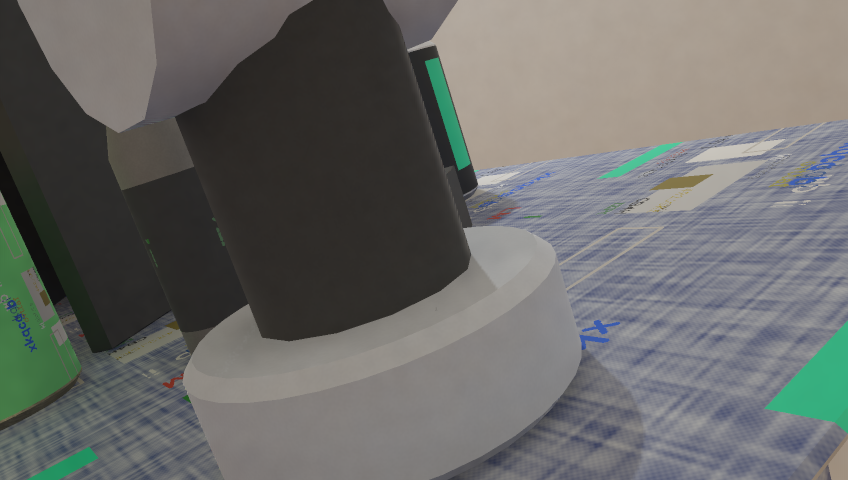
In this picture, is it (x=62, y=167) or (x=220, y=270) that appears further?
(x=62, y=167)

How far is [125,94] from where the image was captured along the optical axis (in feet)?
0.493

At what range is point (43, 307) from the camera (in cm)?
32.0

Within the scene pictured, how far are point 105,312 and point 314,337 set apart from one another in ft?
0.820

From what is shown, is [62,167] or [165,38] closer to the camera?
[165,38]

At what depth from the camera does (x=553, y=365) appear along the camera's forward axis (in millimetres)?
165

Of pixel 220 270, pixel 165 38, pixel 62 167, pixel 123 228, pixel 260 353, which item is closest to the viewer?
pixel 165 38

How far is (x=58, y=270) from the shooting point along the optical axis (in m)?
0.362

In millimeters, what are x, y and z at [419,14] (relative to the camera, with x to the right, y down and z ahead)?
(-1, -60, 183)

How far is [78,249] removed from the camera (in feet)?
1.191

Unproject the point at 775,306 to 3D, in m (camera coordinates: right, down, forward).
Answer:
(0.094, 0.018, 0.184)

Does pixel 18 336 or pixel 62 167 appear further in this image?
pixel 62 167

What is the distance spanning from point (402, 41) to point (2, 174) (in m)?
0.541

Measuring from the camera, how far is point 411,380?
145 mm

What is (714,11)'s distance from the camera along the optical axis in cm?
243.3

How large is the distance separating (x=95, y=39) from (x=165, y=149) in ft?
0.433

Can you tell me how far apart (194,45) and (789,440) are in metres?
0.139

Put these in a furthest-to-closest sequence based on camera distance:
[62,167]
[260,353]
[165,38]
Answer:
[62,167] → [260,353] → [165,38]

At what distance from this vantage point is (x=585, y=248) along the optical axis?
11.23 inches

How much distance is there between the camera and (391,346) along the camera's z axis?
5.76 inches

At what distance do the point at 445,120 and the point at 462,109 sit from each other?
8.534 ft

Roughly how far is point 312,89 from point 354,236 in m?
0.035

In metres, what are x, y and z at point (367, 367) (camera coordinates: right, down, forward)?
(-0.012, 0.027, 0.144)
